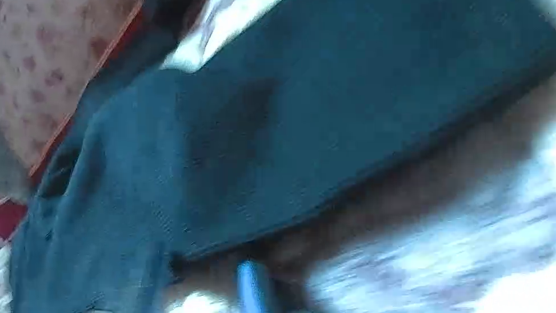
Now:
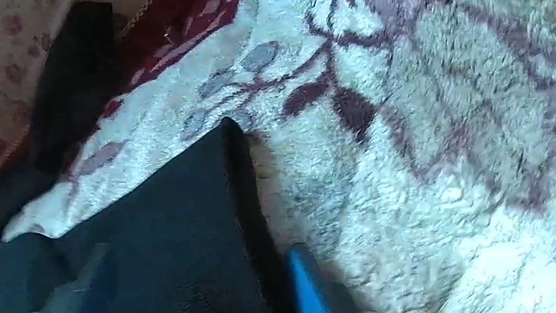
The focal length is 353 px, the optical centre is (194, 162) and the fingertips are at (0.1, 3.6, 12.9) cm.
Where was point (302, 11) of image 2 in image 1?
out of view
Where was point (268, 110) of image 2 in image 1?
out of view
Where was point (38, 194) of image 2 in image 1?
[156, 61]
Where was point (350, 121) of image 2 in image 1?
out of view
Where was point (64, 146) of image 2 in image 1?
[183, 9]
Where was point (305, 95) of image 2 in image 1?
out of view
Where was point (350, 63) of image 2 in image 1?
out of view
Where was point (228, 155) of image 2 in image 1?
out of view
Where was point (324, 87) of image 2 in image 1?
out of view
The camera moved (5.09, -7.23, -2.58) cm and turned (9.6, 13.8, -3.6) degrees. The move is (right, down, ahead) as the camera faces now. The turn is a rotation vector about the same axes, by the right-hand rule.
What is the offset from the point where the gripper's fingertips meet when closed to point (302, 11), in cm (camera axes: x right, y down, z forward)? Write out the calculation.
Same point in image 1: out of view, so can't triangulate
Depth: about 18.8 cm
Right of the camera: about 6.4 cm
Down from the camera: about -8.9 cm
From the fingertips = (right, down, depth) - fingertips = (6.4, -8.9, 18.8) - (0.1, 3.6, 12.9) = (6.3, -12.5, 5.9) cm
Would closing now pinch that exact spot? no
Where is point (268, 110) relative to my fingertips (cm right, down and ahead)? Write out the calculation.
Same point in image 1: out of view, so can't triangulate
Depth: about 16.7 cm
Right of the camera = (x - centre x) * depth / focal length = (268 - 194) * 16.7 / 353 = 3.5 cm
Down from the camera = (y - centre y) * depth / focal length = (110 - 162) * 16.7 / 353 = -2.5 cm
From the fingertips = (right, down, depth) - fingertips = (3.5, -2.5, 16.7) - (0.1, 3.6, 12.9) = (3.4, -6.1, 3.8) cm
Would closing now pinch that exact spot? no
